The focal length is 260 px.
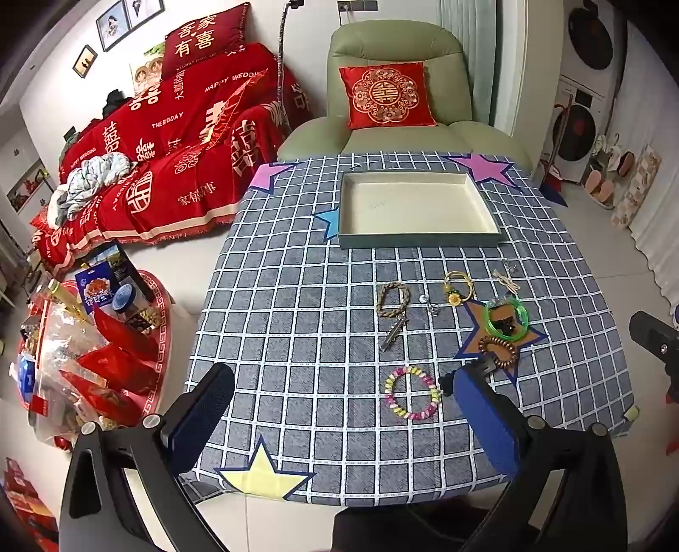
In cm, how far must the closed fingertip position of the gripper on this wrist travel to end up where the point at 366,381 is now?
20.4

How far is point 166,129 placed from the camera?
4.060ft

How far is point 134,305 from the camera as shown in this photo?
56.6cm

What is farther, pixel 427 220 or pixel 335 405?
pixel 427 220

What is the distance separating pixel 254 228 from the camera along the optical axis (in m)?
0.505

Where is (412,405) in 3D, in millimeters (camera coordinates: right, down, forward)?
(86, 140, 290)

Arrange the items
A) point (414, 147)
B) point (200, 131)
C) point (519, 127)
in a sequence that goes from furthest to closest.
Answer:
point (200, 131), point (519, 127), point (414, 147)

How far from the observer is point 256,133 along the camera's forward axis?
0.902 metres

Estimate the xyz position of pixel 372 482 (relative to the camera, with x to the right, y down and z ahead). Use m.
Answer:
(0.035, 0.221, 0.241)

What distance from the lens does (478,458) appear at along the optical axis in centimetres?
23.7

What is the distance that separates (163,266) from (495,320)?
5.309 feet

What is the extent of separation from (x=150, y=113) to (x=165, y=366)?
1.778 m

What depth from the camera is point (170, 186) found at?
105.4cm

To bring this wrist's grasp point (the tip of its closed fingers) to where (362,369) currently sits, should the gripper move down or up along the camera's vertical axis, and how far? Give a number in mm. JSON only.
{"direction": "down", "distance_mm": 66}

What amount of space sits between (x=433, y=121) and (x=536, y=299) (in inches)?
39.97

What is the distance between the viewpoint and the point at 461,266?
400mm

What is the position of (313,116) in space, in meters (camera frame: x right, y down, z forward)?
(-0.203, -1.231, 1.548)

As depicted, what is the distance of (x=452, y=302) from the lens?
36.2 centimetres

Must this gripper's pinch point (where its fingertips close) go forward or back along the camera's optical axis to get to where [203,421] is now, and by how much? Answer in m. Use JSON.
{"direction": "back", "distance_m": 0.052}

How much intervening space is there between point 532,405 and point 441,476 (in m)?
0.155

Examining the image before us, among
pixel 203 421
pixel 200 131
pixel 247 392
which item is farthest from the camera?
pixel 200 131

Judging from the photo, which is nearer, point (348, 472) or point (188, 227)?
point (348, 472)

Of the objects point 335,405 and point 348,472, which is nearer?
point 348,472

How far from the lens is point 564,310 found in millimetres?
327

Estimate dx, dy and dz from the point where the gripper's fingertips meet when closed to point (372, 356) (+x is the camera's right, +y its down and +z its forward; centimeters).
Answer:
(4.0, 5.2, 20.3)

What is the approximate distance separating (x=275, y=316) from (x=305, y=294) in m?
0.058

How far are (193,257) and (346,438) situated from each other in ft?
4.493
